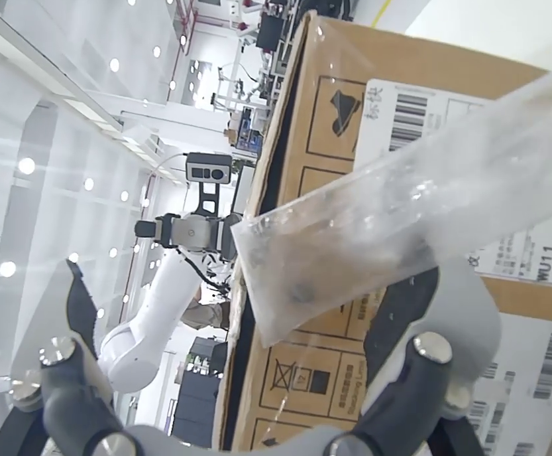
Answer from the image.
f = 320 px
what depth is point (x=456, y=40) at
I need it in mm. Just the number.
311
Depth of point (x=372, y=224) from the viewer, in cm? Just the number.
10.4
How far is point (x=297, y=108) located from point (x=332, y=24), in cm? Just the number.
3.5
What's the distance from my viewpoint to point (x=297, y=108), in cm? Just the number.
12.7
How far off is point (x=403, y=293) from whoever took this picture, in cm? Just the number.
9.7
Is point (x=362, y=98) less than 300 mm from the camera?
yes
